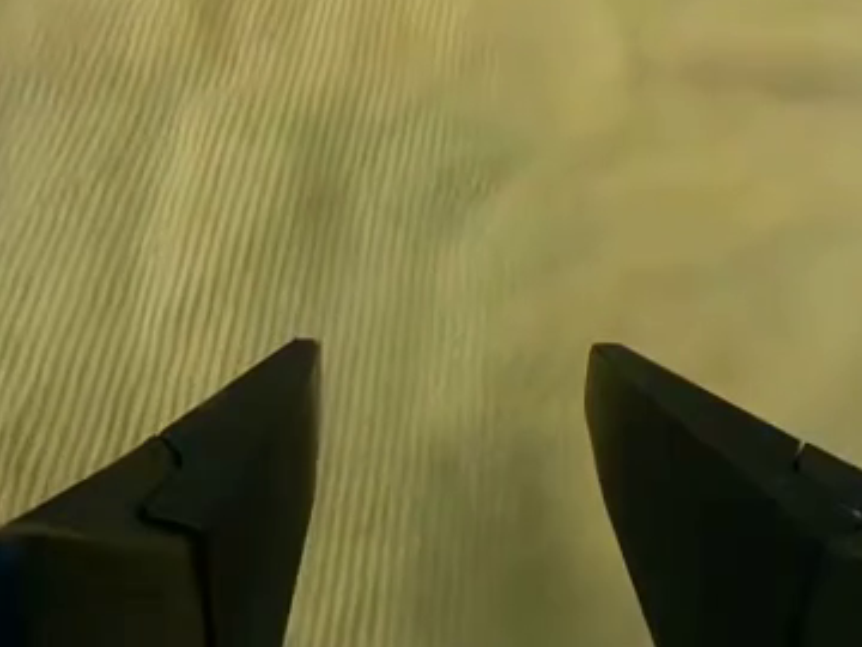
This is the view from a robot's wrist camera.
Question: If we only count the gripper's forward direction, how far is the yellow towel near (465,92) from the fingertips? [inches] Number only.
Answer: 2.1

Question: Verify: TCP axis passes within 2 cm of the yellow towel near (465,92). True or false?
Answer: false

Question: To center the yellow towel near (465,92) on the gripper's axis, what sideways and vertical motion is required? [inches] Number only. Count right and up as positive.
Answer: (0.1, 1.3)

